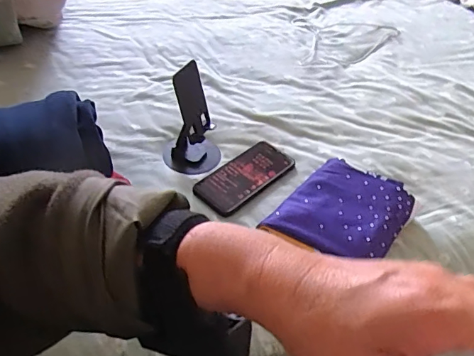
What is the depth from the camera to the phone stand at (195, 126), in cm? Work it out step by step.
Edge pixels: (176, 72), (203, 175)
Real size across the view: about 16.1 cm
Size in pixels = sqrt((203 - 176)^2 + (175 - 72)^2) = 106 px
Focal length: about 460 px
Distance from the camera = focal length * real size / size in pixels = 460 * 16.1 / 106 = 69.9 cm
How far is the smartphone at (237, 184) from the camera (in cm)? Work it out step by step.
Edge pixels: (207, 206), (280, 150)
Real size across the view: about 14.2 cm
Size in pixels = sqrt((280 - 207)^2 + (206 - 150)^2) = 92 px
Distance from the camera = focal length * real size / size in pixels = 460 * 14.2 / 92 = 71.0 cm
